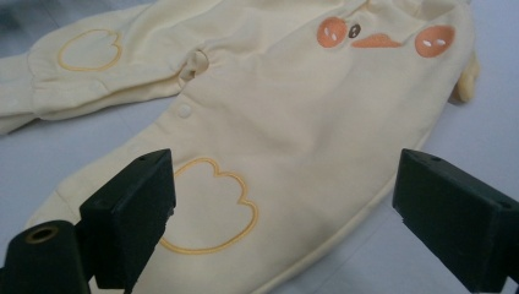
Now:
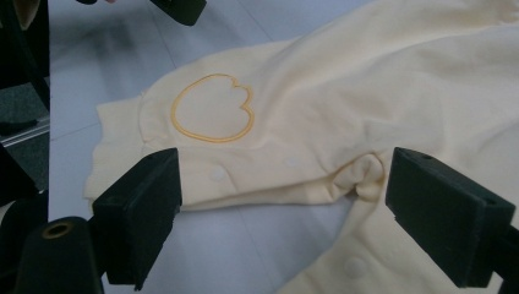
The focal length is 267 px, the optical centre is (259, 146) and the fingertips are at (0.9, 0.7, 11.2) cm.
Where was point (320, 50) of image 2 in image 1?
[172, 2]
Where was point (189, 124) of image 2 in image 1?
[72, 62]
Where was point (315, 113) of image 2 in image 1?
[169, 41]
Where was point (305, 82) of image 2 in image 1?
[163, 24]
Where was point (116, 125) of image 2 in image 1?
[9, 70]
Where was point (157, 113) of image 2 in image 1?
[45, 58]
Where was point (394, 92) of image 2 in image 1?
[227, 19]
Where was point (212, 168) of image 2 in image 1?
[90, 83]
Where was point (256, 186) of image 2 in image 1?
[122, 86]
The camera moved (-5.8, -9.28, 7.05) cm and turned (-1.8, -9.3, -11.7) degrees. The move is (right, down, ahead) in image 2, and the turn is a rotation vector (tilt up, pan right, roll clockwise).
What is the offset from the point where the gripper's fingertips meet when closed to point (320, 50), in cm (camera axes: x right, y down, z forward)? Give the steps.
In image 1: (172, 2)
Lens distortion: small
With the camera's turn undone = (172, 2) rotated by (1.8, 9.3, 11.7) degrees = (247, -15)
Disparity in x = 247 - 320 = -73 px
Pixels from centre = 247 - 259 = -12 px
Depth = (focal length * move right - pixels from centre * move ahead) / disparity = (267 * (-5.8) - (-12) * 7.05) / (-73) = (-1548.6 - (-84.6)) / (-73) = -1464 / (-73) = 20.1 cm
Right of the camera = (x - centre x) * depth / focal length = (320 - 259) * 20.1 / 267 = 4.6 cm
Down from the camera = (y - centre y) * depth / focal length = (50 - 146) * 20.1 / 267 = -7.2 cm
Offset = (right, down, depth) - fingertips = (4.6, -7.2, 20.1) - (0.9, 0.7, 11.2) = (3.7, -7.9, 8.9) cm
Between the fingers? no
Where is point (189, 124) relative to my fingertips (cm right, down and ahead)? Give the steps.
In image 1: (72, 62)
Lens distortion: small
With the camera's turn undone = (72, 62) rotated by (1.8, 9.3, 11.7) degrees = (148, 31)
Disparity in y = 31 - 124 = -93 px
Pixels from centre = 31 - 146 = -115 px
Depth = (focal length * move down - pixels from centre * move ahead) / disparity = (267 * (-9.28) - (-115) * 7.05) / (-93) = (-2477.76 - (-810.75)) / (-93) = -1667.01 / (-93) = 17.9 cm
Right of the camera = (x - centre x) * depth / focal length = (189 - 259) * 17.9 / 267 = -4.7 cm
Down from the camera = (y - centre y) * depth / focal length = (124 - 146) * 17.9 / 267 = -1.5 cm
Offset = (right, down, depth) - fingertips = (-4.7, -1.5, 17.9) - (0.9, 0.7, 11.2) = (-5.6, -2.2, 6.7) cm
Between the fingers? no
